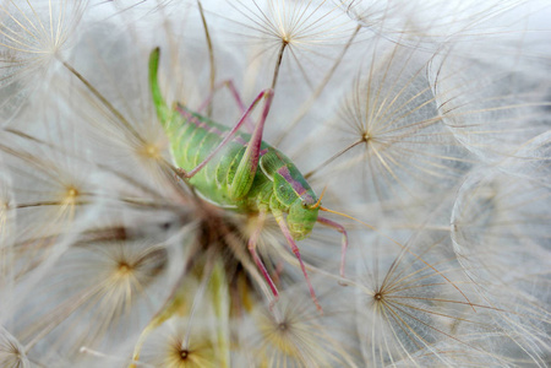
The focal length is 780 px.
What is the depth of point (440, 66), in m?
0.089
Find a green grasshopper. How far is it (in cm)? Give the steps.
Pixel: (243, 171)
Edge pixels: (149, 77), (343, 271)
Size in the image = sqrt((343 - 149)^2 + (271 - 77)^2) = 274 px
True size ≈ 3.0 cm
Depth = focal length * true size / size in the image = 780 * 3.0 / 274 = 8.5 cm
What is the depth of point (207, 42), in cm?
10.5
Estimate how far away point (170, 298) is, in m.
0.091
